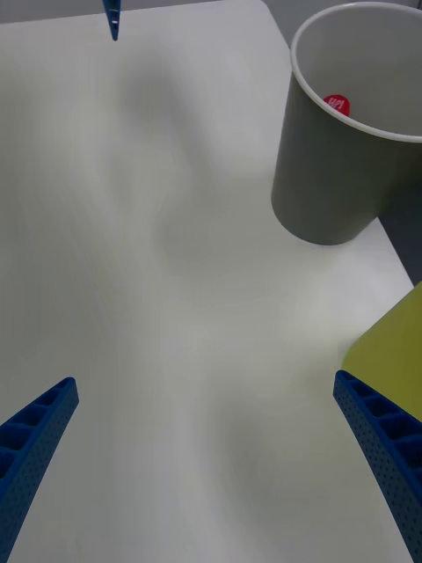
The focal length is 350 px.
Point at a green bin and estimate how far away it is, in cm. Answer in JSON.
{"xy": [396, 339], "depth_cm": 28.9}
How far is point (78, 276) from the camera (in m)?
0.484
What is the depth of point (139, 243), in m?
0.512
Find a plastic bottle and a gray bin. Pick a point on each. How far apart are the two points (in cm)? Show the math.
Plastic bottle: pixel (336, 104), depth ≈ 33.4 cm
Gray bin: pixel (321, 189), depth ≈ 40.5 cm
Difference across the image ≈ 6.5 cm
Depth difference = 40.5 - 33.4 = 7.1 cm
Straight-line distance = √(difference across the image² + depth difference²) = √(6.5² + 7.1²) = 9.6 cm
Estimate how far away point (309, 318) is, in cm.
47.3
